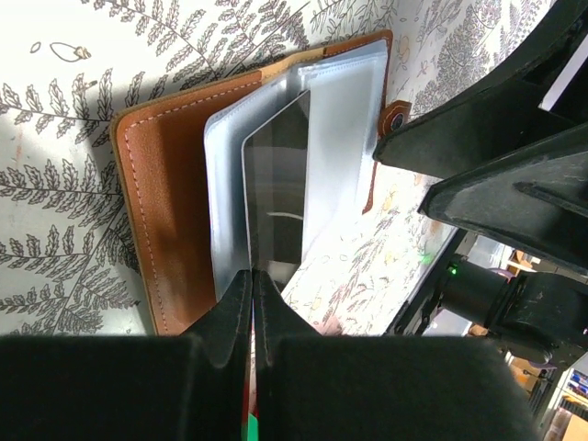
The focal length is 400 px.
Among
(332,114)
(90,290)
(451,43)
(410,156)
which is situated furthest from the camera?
(451,43)

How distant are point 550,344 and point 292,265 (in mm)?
335

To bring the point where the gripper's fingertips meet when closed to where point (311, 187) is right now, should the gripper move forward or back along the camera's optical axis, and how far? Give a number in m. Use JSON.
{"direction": "forward", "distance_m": 0.028}

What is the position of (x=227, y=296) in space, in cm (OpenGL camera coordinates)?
(-1.9, -2.1, -11.1)

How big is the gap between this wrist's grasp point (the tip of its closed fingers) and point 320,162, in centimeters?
6.0

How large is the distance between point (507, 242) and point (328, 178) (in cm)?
8.0

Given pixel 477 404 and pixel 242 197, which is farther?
pixel 242 197

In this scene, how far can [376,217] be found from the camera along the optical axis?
282 millimetres

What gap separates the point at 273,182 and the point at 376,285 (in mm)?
216

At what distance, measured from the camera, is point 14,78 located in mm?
86

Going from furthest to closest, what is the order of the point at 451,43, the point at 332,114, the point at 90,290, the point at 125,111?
the point at 451,43, the point at 332,114, the point at 90,290, the point at 125,111

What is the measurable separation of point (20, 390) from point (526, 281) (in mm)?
482

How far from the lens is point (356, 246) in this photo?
0.275 metres

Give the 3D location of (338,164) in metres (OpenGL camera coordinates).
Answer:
(0.021, 0.027, -0.192)

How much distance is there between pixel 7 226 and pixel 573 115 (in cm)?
24.9

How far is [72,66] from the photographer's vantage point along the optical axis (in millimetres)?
95

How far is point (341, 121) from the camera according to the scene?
0.180 m

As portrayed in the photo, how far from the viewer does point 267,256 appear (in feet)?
0.514

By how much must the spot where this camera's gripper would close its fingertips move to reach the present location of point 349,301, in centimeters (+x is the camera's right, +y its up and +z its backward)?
(5.6, -4.1, -15.4)

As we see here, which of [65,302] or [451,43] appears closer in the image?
[65,302]

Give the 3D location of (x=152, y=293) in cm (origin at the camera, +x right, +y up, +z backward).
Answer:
(-4.8, -2.5, -13.0)

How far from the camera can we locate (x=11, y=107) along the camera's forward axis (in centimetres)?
8.7

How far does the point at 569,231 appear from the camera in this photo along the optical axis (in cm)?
17.9

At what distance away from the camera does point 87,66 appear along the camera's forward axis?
0.098 meters

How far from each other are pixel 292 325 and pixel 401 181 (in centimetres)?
22.5

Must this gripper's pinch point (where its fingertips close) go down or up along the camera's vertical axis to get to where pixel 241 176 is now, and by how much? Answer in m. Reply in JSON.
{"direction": "up", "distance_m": 0.034}

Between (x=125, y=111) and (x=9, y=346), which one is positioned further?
(x=125, y=111)
